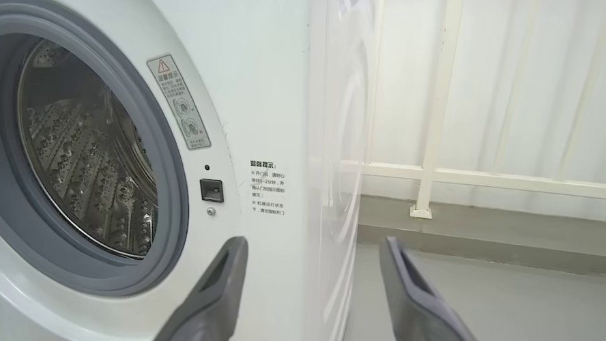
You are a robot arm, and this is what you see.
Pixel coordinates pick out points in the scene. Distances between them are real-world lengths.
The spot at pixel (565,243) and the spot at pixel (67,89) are 140.5 cm apart.
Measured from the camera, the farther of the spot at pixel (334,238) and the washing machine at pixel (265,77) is the spot at pixel (334,238).
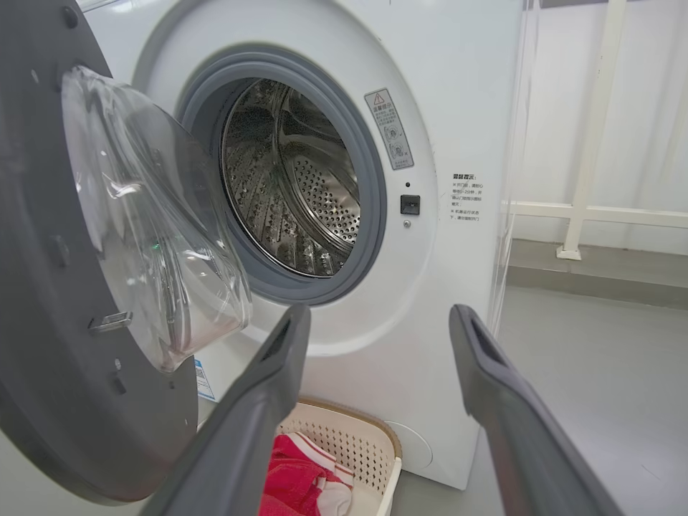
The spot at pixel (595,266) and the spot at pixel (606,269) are 3.5 cm apart.
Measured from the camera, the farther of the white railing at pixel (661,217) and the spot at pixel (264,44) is the white railing at pixel (661,217).
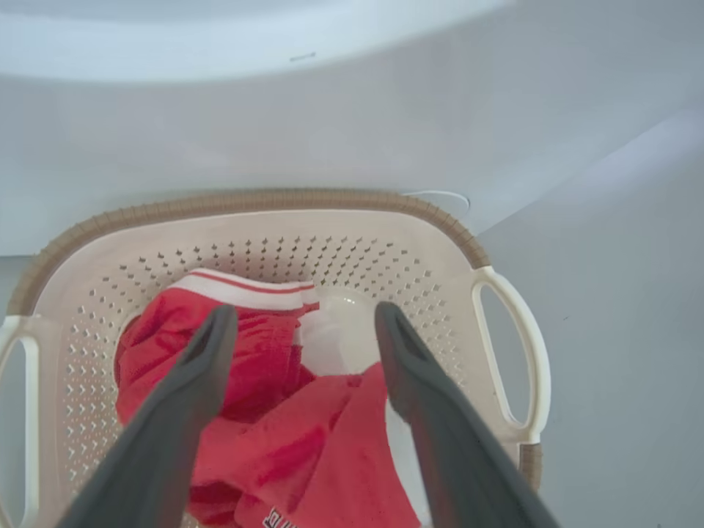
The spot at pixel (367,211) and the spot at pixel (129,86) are 15.4 cm apart.
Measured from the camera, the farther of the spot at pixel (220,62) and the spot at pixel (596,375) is the spot at pixel (596,375).
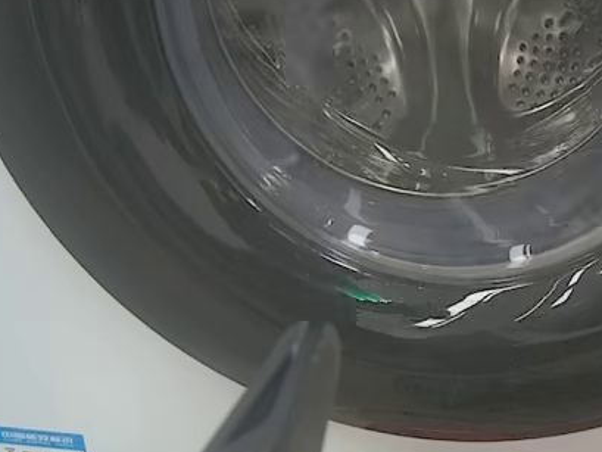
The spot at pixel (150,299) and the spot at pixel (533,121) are 24.9 cm apart.
